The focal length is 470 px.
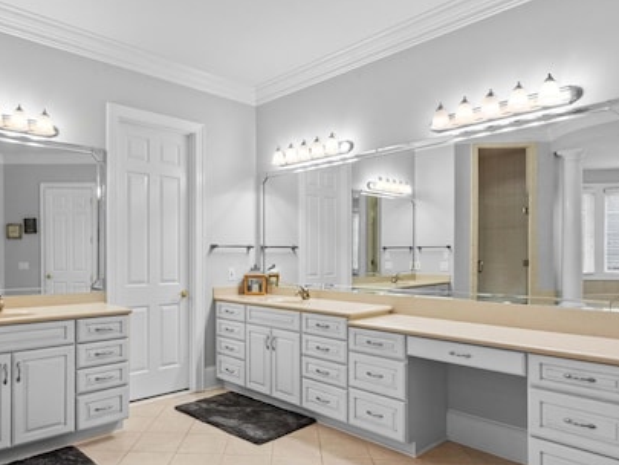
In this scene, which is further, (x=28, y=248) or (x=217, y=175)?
(x=217, y=175)

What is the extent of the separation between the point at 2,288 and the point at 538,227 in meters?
3.35

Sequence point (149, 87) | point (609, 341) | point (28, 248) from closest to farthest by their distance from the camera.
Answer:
point (609, 341) → point (28, 248) → point (149, 87)

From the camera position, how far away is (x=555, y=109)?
276 centimetres

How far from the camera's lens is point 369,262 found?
3660 mm

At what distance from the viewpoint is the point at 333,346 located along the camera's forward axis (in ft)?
10.4

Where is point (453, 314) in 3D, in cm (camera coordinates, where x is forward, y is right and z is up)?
(314, 91, -53)

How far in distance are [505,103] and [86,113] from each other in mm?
2840

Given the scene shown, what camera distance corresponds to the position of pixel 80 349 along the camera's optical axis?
2.81 meters

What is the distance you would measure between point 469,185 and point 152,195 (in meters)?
2.43

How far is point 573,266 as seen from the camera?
2694mm

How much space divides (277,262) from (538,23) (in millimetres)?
2617

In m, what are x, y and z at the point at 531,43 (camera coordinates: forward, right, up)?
(2.90, 1.25, 1.07)

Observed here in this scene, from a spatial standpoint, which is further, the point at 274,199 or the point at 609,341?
the point at 274,199

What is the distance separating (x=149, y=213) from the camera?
3.81 m

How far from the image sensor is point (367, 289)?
366 centimetres

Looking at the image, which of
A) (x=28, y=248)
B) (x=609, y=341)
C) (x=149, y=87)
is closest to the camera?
(x=609, y=341)

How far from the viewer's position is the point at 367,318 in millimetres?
3169

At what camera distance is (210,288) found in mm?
4176

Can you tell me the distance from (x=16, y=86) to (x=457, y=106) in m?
2.94

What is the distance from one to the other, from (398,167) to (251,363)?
1.90 metres

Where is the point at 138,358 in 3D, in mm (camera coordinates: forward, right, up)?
(3680, -1400, -1027)
